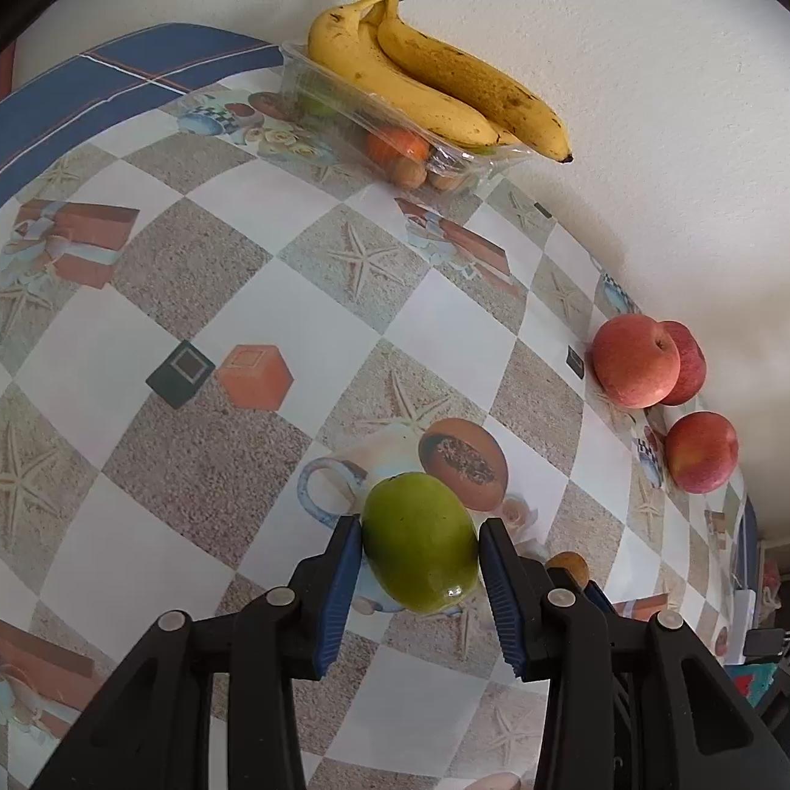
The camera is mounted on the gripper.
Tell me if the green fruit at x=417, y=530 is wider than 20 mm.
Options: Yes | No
Yes
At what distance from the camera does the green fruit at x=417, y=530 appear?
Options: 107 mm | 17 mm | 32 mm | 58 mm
107 mm
